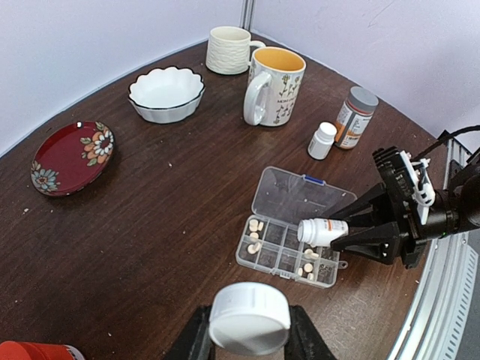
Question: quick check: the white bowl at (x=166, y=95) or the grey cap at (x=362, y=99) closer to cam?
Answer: The grey cap.

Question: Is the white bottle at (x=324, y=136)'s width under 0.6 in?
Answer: No.

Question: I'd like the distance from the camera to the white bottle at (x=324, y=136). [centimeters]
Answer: Approx. 37.4 cm.

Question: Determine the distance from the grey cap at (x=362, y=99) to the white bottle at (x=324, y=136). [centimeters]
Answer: Approx. 8.9 cm.

